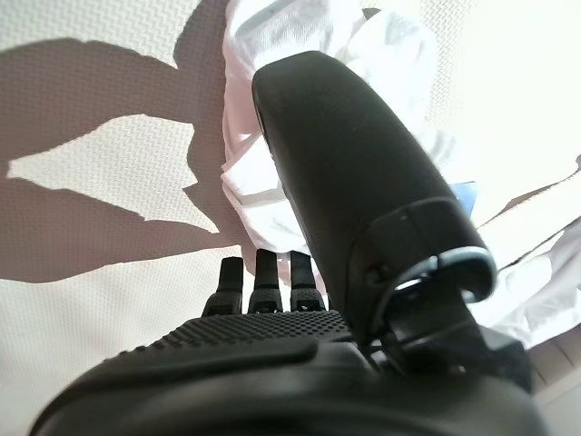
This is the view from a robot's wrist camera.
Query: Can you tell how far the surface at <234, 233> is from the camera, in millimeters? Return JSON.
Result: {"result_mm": 245}
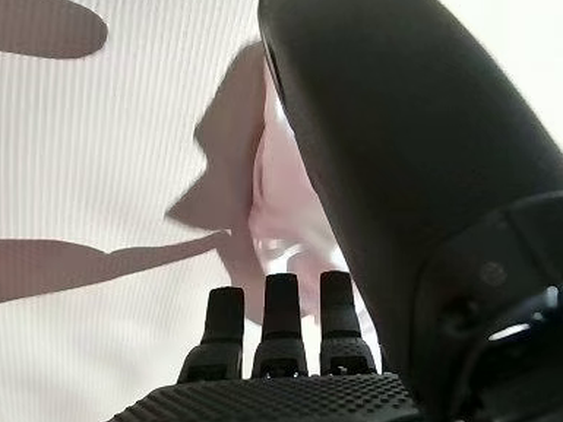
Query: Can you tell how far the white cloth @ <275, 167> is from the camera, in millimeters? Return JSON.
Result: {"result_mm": 217}
